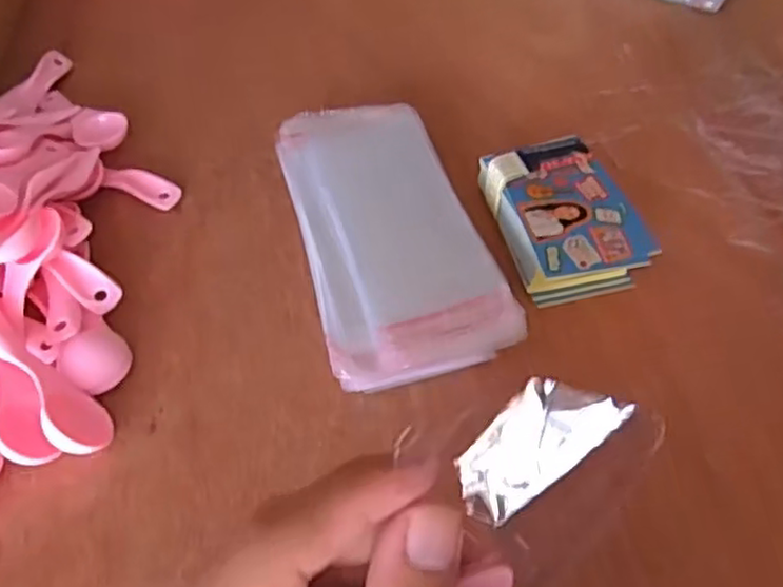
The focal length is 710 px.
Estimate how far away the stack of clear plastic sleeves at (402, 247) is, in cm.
42.1
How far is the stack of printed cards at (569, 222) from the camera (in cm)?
40.9
